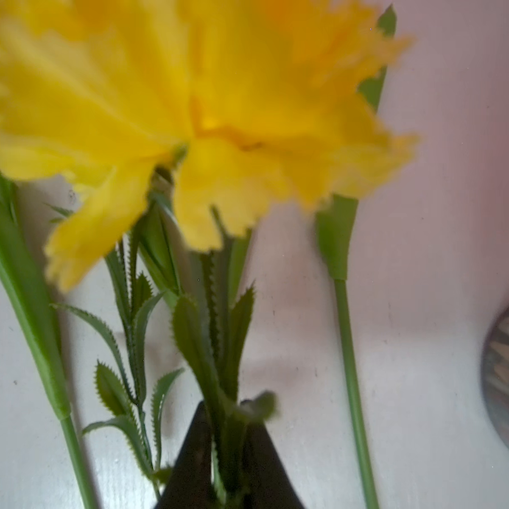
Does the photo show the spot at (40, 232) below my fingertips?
no
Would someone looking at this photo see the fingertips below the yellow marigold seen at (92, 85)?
yes
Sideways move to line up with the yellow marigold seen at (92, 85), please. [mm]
left 26 millimeters
